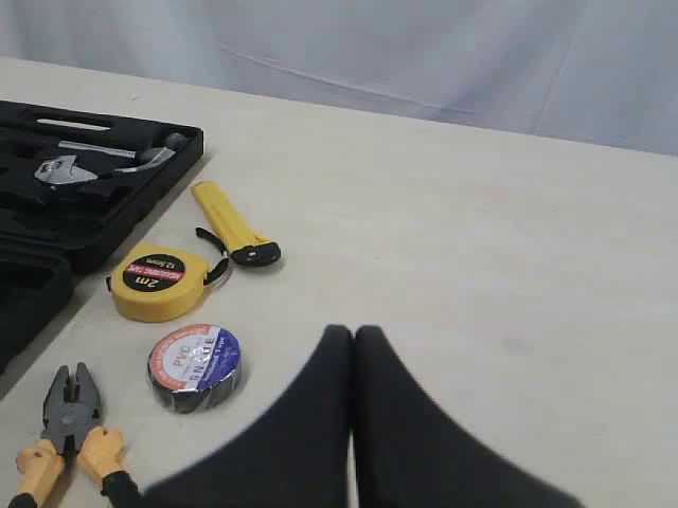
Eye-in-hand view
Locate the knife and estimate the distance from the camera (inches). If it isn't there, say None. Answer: <225, 220>, 17.1 inches
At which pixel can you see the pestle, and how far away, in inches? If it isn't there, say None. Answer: None
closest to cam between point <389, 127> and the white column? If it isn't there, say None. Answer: None
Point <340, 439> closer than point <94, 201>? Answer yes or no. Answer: yes
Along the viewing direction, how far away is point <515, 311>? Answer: From the viewpoint of this photo, point <515, 311> is 15.2 inches away.
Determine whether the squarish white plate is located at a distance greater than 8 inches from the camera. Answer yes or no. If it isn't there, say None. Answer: None
